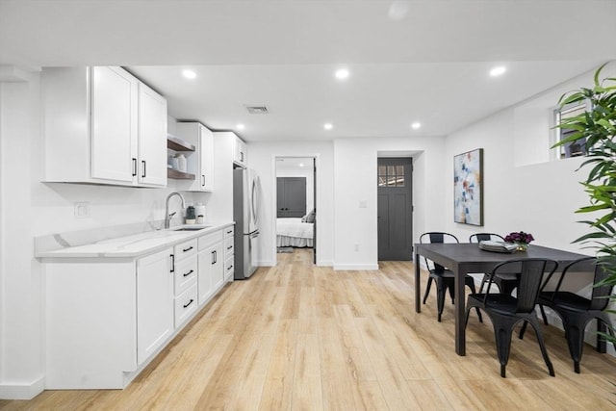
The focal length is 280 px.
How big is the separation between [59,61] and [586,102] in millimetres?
4257

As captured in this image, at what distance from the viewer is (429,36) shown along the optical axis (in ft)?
5.06

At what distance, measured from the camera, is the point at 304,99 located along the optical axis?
10.3ft

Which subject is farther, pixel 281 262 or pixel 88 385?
pixel 281 262

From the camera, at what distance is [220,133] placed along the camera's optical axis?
4.44m

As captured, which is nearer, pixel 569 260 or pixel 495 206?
pixel 569 260

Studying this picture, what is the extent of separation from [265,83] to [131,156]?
54.0 inches

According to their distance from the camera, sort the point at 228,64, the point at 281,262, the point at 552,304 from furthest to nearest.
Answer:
the point at 281,262 → the point at 552,304 → the point at 228,64

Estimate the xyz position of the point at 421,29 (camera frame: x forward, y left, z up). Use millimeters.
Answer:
(1477, -602, 938)

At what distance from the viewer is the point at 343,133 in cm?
473

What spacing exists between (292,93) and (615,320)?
350cm

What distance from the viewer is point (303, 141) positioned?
5312 mm

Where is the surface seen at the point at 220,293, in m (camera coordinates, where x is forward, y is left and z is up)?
(3.82, 1.20, -1.21)

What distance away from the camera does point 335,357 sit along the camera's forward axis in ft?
7.35

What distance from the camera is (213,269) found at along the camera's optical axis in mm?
3504

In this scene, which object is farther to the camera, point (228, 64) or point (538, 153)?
point (538, 153)

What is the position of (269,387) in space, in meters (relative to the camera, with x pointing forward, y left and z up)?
(1.90, 0.27, -1.25)

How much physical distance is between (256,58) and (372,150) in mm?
3608

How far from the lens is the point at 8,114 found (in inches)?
70.8

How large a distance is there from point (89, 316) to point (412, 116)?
13.3ft

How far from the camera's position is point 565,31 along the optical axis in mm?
1509

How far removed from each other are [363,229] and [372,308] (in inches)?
78.6

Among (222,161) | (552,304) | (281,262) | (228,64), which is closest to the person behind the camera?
(228,64)
